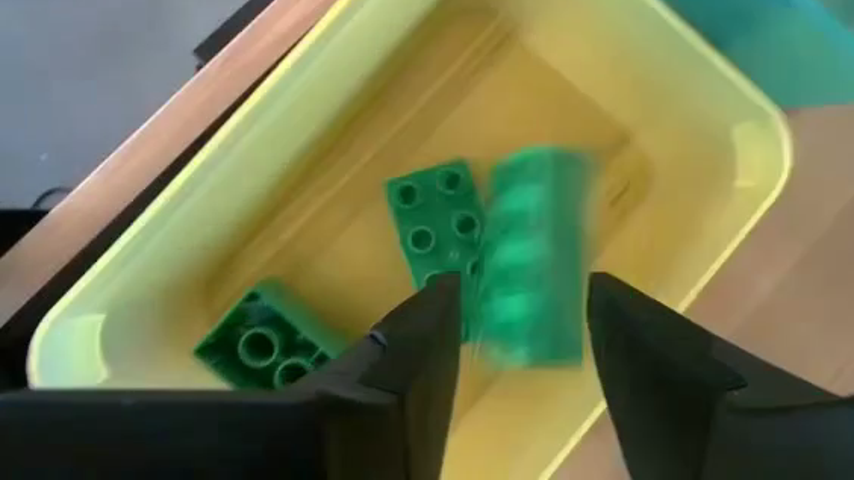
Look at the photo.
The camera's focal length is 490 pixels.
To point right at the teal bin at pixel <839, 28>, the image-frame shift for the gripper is up.
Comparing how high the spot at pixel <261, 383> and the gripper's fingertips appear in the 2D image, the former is lower.
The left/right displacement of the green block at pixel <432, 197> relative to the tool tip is 3.0 cm left.
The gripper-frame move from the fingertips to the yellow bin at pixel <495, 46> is 0.7 cm left, 5.1 cm up and 11.0 cm forward.
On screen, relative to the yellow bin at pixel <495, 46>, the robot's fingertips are lower.
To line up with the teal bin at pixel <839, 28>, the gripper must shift right.
